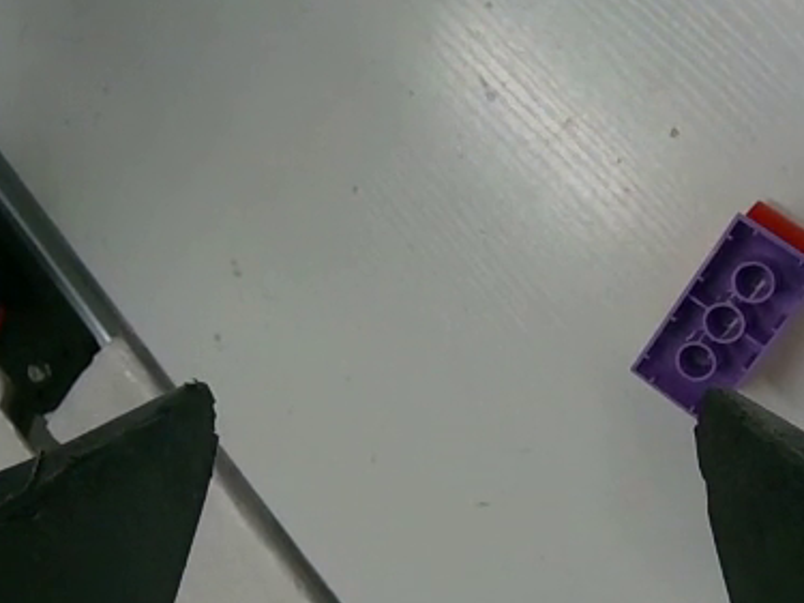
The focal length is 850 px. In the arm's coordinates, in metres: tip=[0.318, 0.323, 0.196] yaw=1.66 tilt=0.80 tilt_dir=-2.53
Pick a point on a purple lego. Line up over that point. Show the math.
Purple lego: at (753, 282)
Going straight down, the gripper lands at: (701, 263)
Offset right in the image ≈ 0.025 m
Offset up in the image ≈ 0.001 m
Image right, in the arm's axes = (cos(yaw), sin(yaw)) = (cos(1.66), sin(1.66)) = (-0.089, 0.996)
Image up, in the arm's axes = (-sin(yaw), cos(yaw)) = (-0.996, -0.089)
Move = offset right × image right + offset up × image up = 0.025 × (-0.089, 0.996) + 0.001 × (-0.996, -0.089) = (-0.003, 0.025) m
Goal = tip + move = (0.318, 0.323) + (-0.003, 0.025) = (0.315, 0.348) m
Length of the move = √((-0.003)² + 0.025²) = 0.025 m
Lined up before moving (within 0.02 m)? 0.025 ≥ 0.02, so no
